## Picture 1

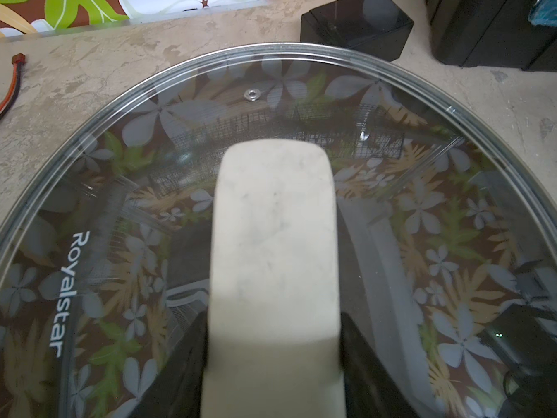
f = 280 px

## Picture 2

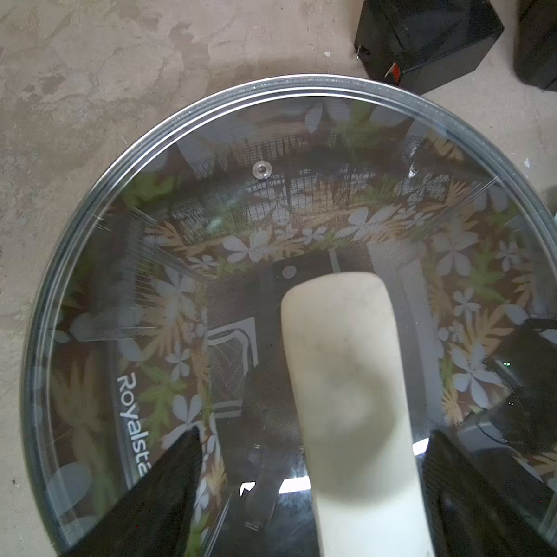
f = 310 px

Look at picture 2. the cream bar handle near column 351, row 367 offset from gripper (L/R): right: 1.2 cm
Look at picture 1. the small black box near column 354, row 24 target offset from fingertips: right: 8.3 cm, up: 8.5 cm and forward: 26.7 cm
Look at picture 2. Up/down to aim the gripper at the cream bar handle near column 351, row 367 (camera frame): up
